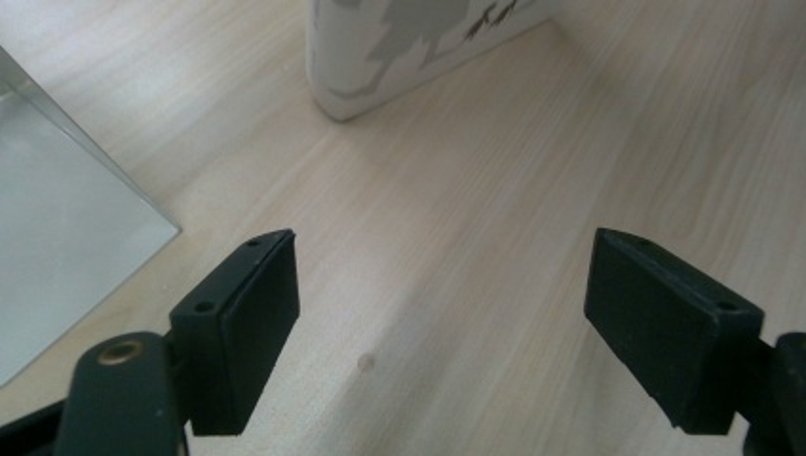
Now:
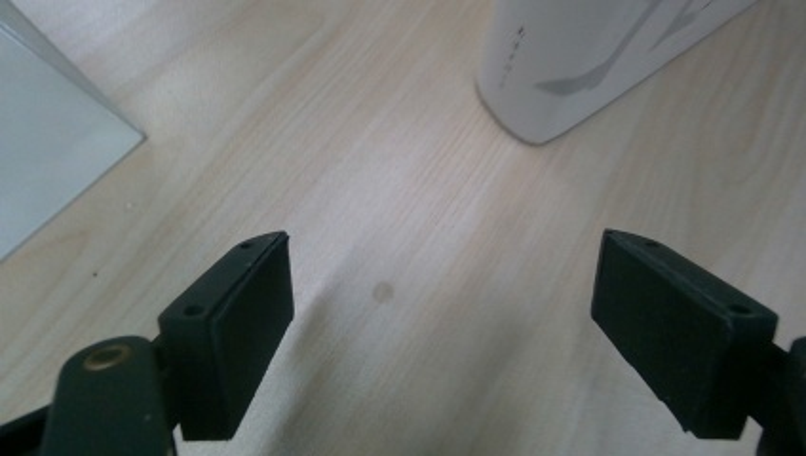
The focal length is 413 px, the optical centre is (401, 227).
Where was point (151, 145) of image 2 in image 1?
[184, 237]
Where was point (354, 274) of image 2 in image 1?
[344, 345]
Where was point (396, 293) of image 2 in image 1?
[378, 361]
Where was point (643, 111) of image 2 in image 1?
[595, 198]
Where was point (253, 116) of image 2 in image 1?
[267, 211]
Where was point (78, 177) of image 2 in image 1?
[127, 264]
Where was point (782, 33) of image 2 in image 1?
[717, 127]
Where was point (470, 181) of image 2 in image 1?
[443, 263]
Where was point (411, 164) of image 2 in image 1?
[394, 249]
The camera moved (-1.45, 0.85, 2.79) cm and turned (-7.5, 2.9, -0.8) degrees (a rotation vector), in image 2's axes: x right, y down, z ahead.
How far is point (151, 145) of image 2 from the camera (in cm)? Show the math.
In image 1: (184, 237)
Lens distortion: small
Without the rotation = (184, 237) rotated by (7.5, -2.9, 0.8) degrees = (155, 179)
Disparity in y = 179 − 145 = 34 px
Pixels from centre = 179 − 227 = -48 px
Depth = (focal length × move down − pixels from centre × move ahead) ÷ disparity = (413 × 0.85 − (-48) × 2.79) ÷ 34 = (351.05 − (-133.92)) ÷ 34 = 484.97 ÷ 34 = 14.3 cm
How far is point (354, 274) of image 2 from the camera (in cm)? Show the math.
In image 1: (344, 345)
Lens distortion: small
Without the rotation = (344, 345) rotated by (7.5, -2.9, 0.8) degrees = (323, 288)
Disparity in x = 323 − 354 = -31 px
Pixels from centre = 323 − 401 = -78 px
Depth = (focal length × move right − pixels from centre × move ahead) ÷ disparity = (413 × (-1.45) − (-78) × 2.79) ÷ (-31) = (-598.85 − (-217.62)) ÷ (-31) = -381.23 ÷ (-31) = 12.3 cm
